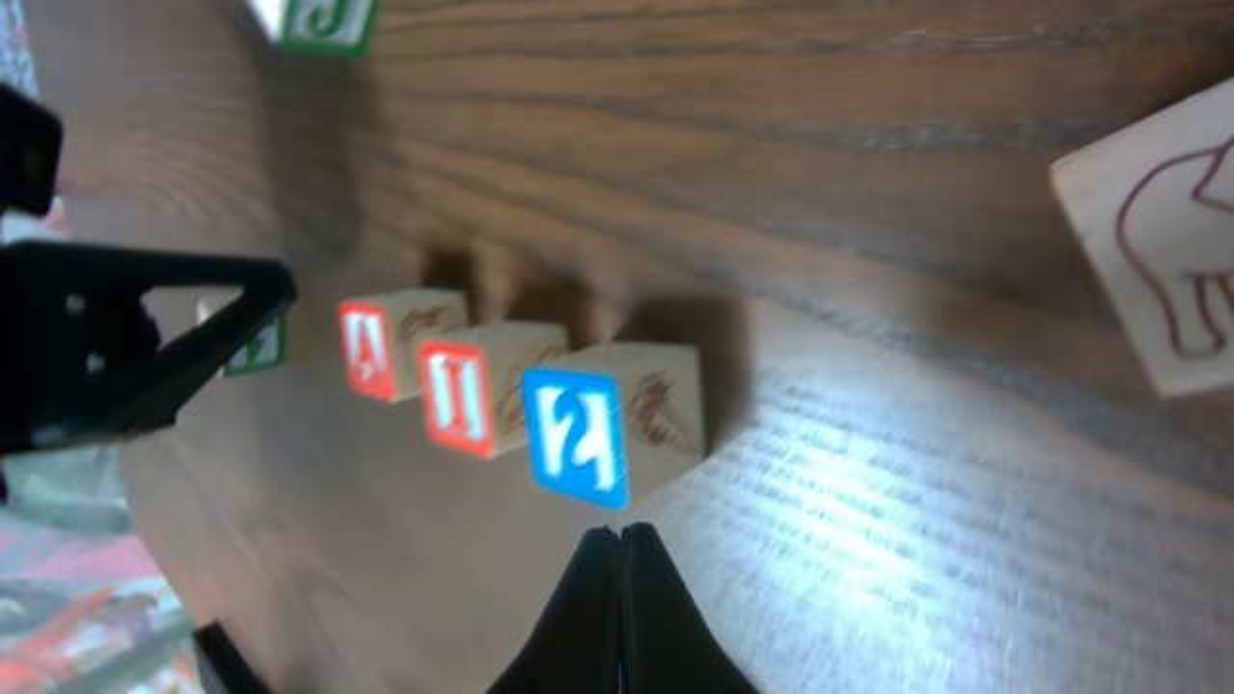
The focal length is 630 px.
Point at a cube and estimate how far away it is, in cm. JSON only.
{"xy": [610, 396], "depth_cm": 12.8}
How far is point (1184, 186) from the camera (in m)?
0.063
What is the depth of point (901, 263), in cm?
11.3
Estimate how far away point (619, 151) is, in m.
0.152
